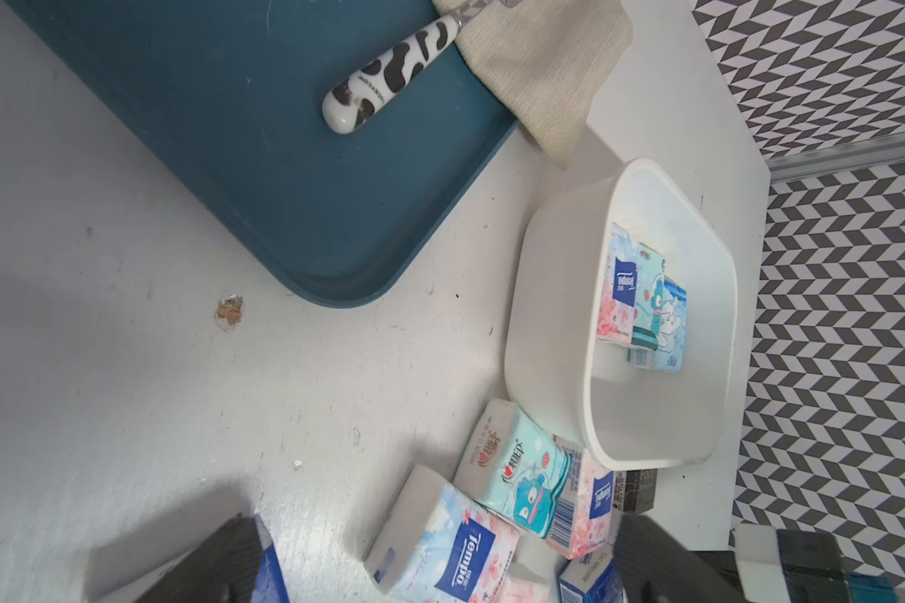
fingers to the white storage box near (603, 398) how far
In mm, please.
293 mm in a straight line.
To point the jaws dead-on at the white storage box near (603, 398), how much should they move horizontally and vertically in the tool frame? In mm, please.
You'd move 168 mm right and 131 mm down.
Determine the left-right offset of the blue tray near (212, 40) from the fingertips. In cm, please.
It's 7.1 cm left.
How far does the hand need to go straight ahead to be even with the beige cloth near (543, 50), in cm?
19.6 cm forward.
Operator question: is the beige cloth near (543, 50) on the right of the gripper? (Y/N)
Y
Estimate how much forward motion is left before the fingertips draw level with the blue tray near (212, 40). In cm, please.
Around 9.7 cm forward.
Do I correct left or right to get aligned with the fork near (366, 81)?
Left, judging by the image.
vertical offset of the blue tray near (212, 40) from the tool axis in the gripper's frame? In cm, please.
The gripper should go 10.6 cm up.
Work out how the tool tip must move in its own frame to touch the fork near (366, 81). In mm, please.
Shift 19 mm left, 95 mm up and 118 mm forward.
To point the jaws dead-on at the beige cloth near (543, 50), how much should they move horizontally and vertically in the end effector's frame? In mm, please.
Go 76 mm right and 112 mm up.
